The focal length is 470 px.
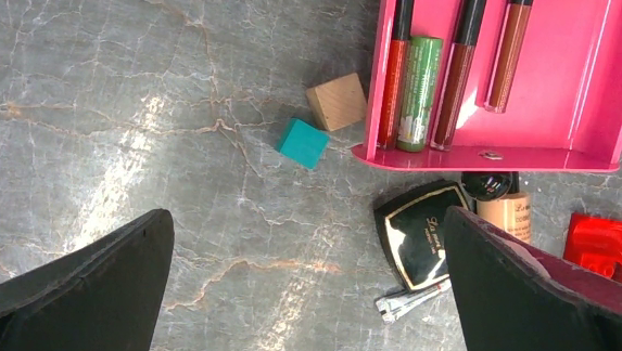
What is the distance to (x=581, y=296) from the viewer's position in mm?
79

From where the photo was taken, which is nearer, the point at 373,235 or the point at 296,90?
the point at 296,90

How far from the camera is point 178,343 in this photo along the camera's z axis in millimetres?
321

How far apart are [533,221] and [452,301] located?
0.302ft

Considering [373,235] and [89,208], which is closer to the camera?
[89,208]

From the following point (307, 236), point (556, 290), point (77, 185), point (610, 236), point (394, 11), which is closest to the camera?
point (556, 290)

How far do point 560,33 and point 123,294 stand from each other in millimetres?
294

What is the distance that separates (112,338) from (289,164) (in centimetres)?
22.6

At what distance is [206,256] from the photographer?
319 millimetres

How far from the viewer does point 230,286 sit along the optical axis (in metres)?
0.325

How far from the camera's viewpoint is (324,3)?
317mm

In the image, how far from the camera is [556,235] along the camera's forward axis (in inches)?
14.96

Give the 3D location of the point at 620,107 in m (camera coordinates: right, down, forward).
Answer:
(0.196, -0.043, 0.293)

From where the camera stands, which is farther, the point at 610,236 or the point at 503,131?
the point at 610,236

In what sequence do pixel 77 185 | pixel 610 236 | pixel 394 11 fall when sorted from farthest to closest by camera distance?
pixel 610 236 > pixel 77 185 > pixel 394 11

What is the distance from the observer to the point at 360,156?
27.4 cm

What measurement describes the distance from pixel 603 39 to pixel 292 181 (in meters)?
0.222

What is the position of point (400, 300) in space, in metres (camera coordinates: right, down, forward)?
(0.065, 0.092, 0.348)

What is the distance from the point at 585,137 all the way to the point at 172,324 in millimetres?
305

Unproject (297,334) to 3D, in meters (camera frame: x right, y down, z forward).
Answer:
(-0.009, 0.114, 0.340)

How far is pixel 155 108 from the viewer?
0.301 metres

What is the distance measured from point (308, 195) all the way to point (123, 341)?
0.225 metres

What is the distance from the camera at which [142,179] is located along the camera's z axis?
0.996ft
